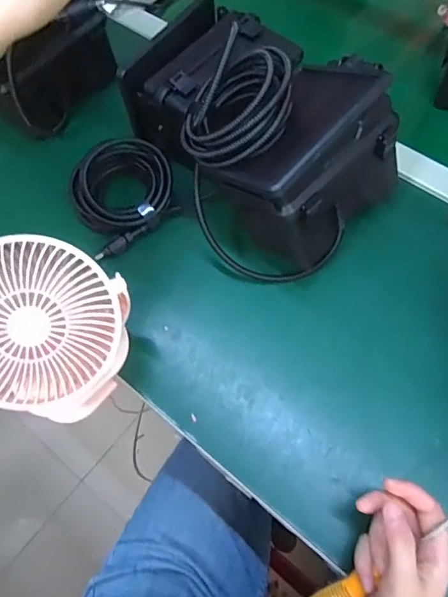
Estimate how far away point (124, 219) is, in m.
0.535
